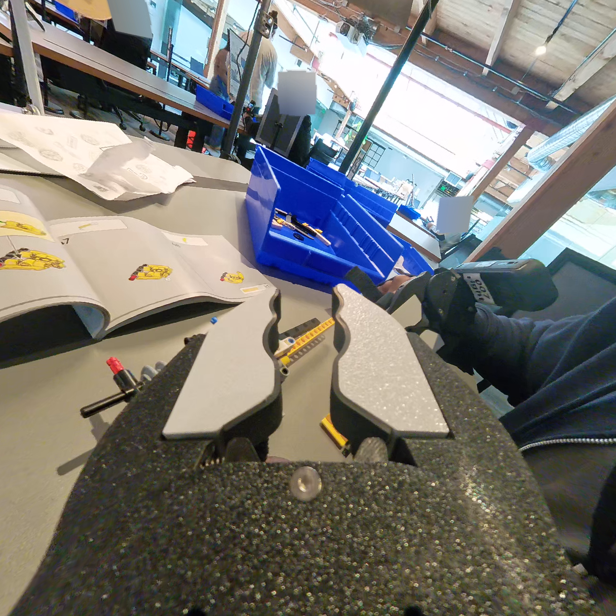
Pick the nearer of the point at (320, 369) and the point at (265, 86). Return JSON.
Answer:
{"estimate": "point at (320, 369)"}
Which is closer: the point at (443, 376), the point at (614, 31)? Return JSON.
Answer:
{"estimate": "point at (443, 376)"}
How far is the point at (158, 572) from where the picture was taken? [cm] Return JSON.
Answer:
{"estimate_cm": 4.0}
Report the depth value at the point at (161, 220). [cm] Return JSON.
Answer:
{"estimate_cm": 32.1}
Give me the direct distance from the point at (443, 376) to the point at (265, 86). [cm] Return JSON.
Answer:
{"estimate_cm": 300.6}
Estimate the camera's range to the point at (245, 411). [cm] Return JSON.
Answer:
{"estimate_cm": 6.7}
